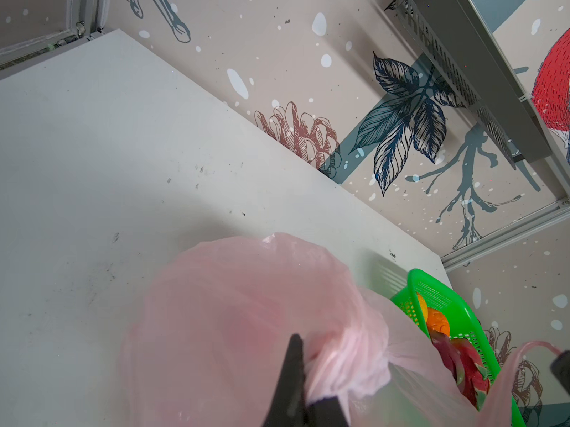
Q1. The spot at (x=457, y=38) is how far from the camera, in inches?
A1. 12.5

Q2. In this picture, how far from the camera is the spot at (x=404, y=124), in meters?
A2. 0.579

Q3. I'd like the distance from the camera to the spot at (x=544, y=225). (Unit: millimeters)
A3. 686

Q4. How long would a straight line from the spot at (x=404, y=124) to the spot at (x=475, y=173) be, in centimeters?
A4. 28.1

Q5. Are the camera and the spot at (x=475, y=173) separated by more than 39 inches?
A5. no

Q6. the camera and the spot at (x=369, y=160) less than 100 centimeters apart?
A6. yes

